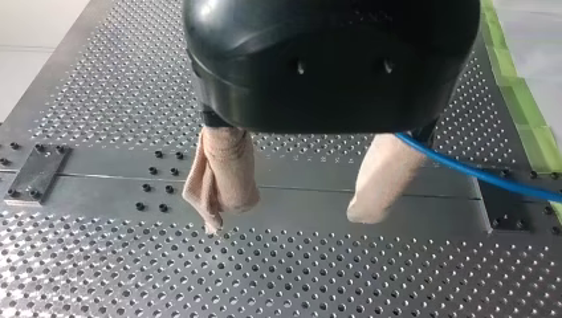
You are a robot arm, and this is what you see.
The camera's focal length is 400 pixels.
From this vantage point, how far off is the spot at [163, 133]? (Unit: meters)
Approx. 0.608 meters
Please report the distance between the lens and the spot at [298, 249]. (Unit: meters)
Approx. 0.487 meters
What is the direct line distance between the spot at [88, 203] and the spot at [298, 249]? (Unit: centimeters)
Approx. 28.2 centimeters
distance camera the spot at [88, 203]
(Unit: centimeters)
Approx. 52.7 centimeters
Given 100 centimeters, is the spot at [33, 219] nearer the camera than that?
Yes
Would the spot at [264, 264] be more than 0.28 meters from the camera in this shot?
Yes
